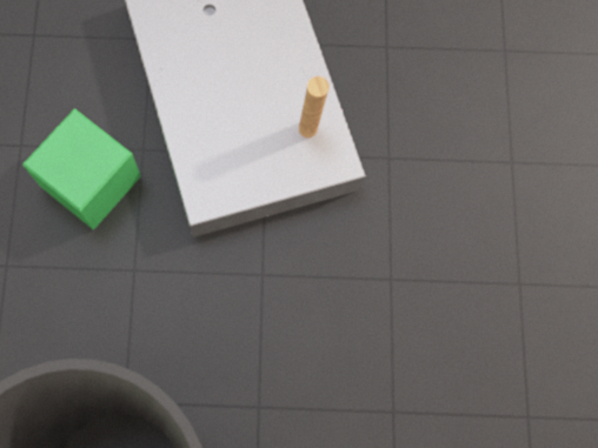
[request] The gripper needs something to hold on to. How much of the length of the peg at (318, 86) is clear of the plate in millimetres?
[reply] 42
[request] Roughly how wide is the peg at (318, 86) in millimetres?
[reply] 8
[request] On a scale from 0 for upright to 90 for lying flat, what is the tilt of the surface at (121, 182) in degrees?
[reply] 0
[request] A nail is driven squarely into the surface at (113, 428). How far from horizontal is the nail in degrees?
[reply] 90
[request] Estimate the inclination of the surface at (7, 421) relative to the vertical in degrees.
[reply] 7
